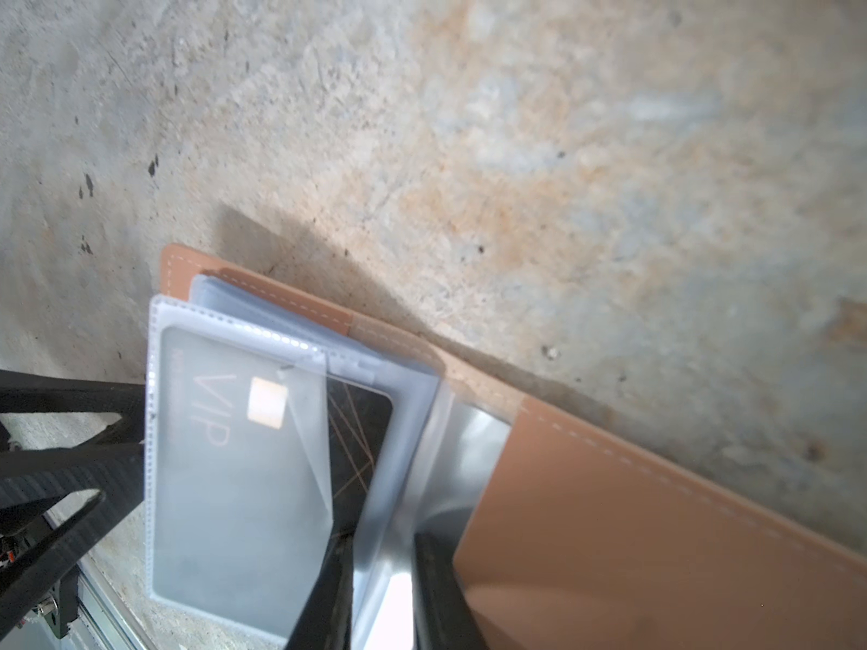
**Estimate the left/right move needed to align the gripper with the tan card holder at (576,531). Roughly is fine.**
That's 4 centimetres to the right.

